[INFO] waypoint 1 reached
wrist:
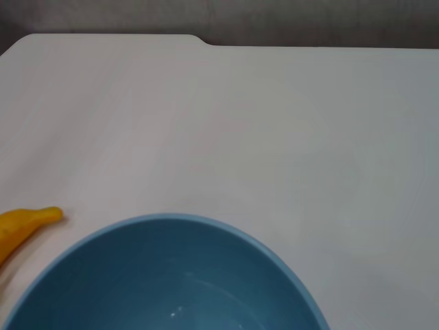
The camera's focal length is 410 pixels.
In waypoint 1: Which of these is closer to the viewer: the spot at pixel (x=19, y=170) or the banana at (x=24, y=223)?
the banana at (x=24, y=223)
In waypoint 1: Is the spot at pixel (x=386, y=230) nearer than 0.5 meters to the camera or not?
yes
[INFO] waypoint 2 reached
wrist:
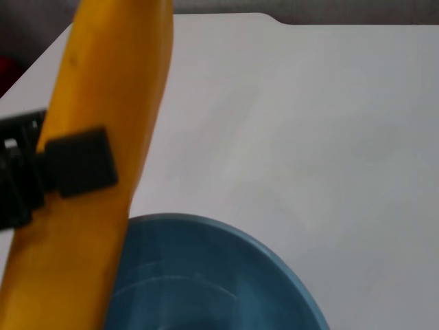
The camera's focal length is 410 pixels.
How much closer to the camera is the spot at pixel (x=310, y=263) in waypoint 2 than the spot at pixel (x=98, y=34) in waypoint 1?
0.349 meters
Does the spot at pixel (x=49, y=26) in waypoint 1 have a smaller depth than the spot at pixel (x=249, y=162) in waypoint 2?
no
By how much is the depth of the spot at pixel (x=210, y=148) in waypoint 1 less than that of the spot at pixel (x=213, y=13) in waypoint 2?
0.147 meters
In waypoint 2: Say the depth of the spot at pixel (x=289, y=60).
0.460 meters
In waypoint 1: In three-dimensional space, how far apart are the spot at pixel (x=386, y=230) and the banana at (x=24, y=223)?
0.314 meters
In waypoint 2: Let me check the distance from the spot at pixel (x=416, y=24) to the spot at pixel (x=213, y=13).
0.261 meters
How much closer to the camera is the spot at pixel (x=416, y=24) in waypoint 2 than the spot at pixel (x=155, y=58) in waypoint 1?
0.105 meters
